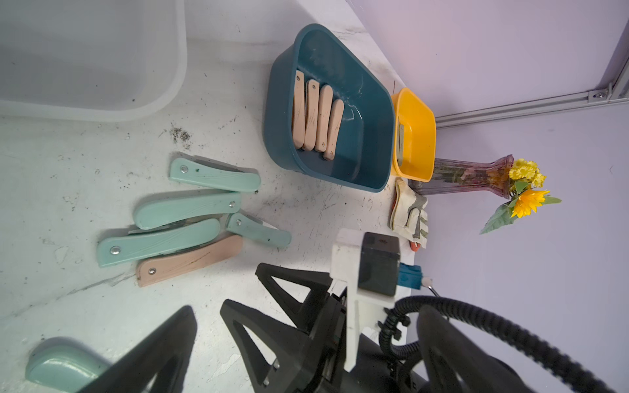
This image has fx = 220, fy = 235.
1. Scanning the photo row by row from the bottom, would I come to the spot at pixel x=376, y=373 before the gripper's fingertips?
Yes.
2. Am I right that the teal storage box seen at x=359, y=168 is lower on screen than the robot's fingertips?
No.
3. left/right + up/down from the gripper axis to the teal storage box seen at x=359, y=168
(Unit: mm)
96 mm to the right; 63 mm down.
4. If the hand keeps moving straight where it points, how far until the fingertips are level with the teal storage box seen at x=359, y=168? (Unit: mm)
Approx. 337 mm.
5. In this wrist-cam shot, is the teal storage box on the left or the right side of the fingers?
Right.
